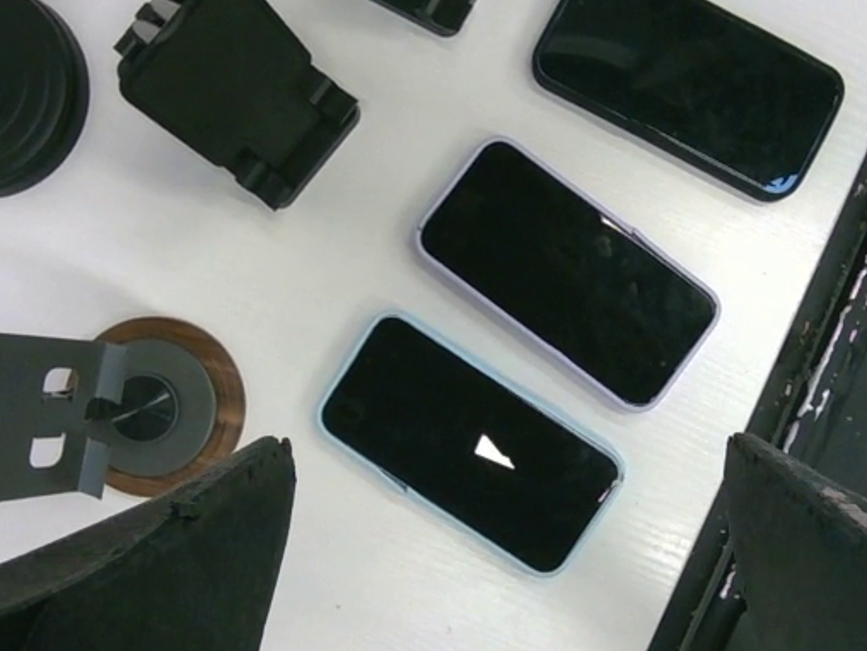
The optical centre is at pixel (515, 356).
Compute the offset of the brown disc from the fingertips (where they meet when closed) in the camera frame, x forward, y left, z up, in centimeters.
(23.3, 18.0, 3.3)
